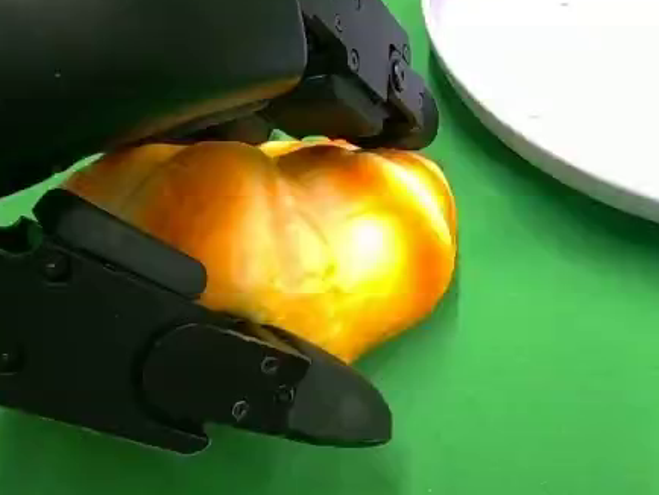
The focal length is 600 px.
(1) Where along the depth axis is pixel (302, 176), counting from the camera?
(A) 0.239 m (B) 0.075 m (C) 0.133 m (D) 0.427 m
Solution: (C)
(2) How far into the scene is pixel (186, 362), counting from the camera?
(A) 0.087 m (B) 0.167 m
Solution: (A)
(3) Quick check: how far is pixel (624, 357) from pixel (271, 37)?
(A) 0.198 m (B) 0.122 m (C) 0.322 m
Solution: (B)
(4) Quick one: pixel (477, 56) or pixel (624, 357), which is farther out from the camera?
(A) pixel (477, 56) (B) pixel (624, 357)
Solution: (A)
(5) From this vantage point, how far off is pixel (271, 37)?
(A) 0.046 m (B) 0.026 m (C) 0.082 m (D) 0.015 m
Solution: (C)
(6) How far is it from pixel (386, 371) over to pixel (186, 362)?
(A) 0.076 m (B) 0.042 m
Solution: (A)
(7) what is distance between pixel (315, 456) and pixel (477, 56)
(A) 0.291 m (B) 0.073 m (C) 0.146 m (D) 0.583 m
Solution: (C)
(8) At what distance from the camera does pixel (386, 371) appear?
(A) 0.153 m (B) 0.323 m (C) 0.682 m
Solution: (A)
